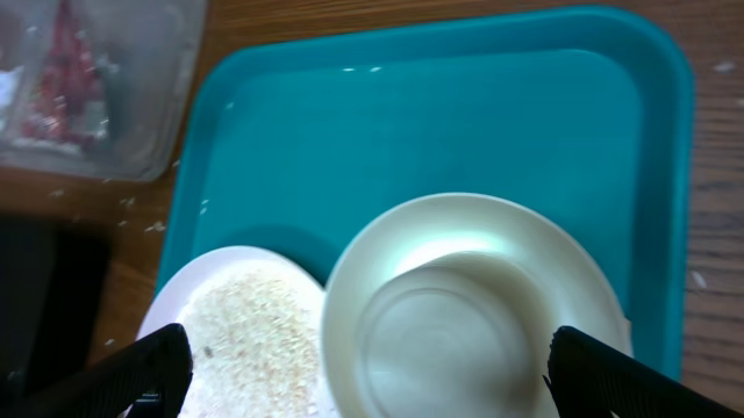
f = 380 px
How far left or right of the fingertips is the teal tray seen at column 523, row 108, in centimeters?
right 8.0 centimeters
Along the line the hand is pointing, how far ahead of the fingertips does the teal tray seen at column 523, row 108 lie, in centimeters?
approx. 12.8 centimeters
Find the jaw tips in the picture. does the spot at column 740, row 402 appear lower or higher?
lower
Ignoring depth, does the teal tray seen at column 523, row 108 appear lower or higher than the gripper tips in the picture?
higher
